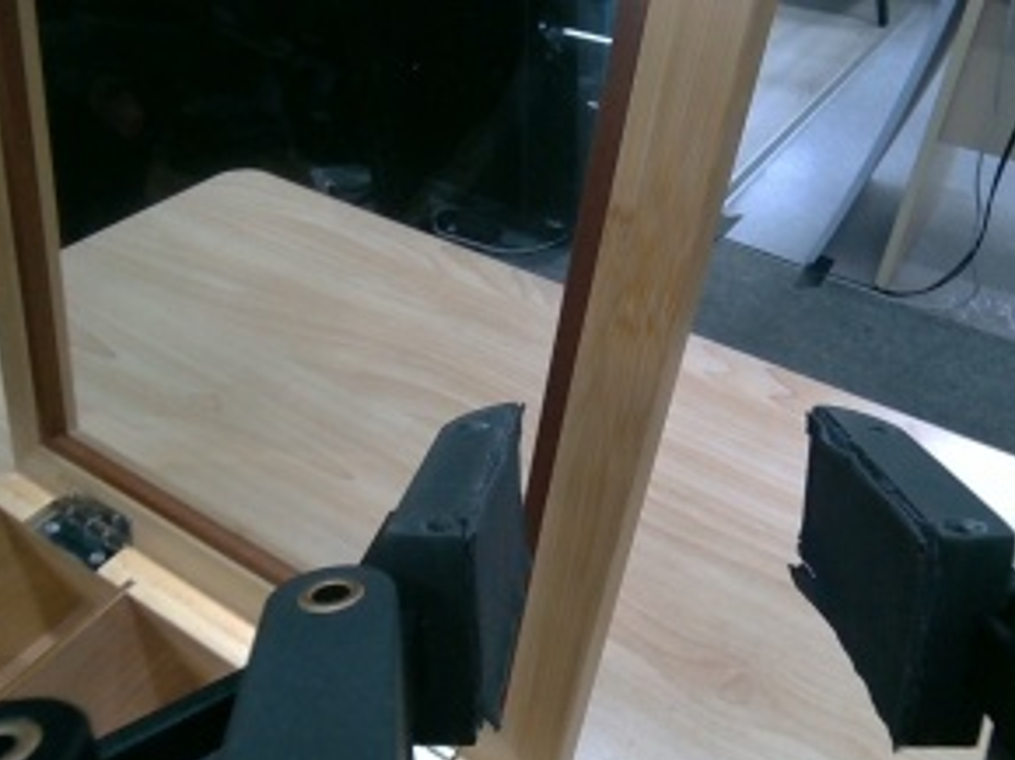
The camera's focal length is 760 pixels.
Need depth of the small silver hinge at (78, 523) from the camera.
10.1 in
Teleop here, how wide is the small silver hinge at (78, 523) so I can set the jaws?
0.7 in
